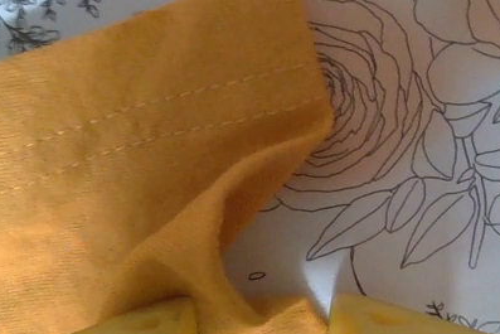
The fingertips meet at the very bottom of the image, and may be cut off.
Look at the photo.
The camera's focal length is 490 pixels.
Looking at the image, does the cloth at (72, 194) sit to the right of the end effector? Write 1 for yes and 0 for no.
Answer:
0
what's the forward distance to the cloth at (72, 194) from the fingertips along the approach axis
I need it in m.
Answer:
0.009 metres
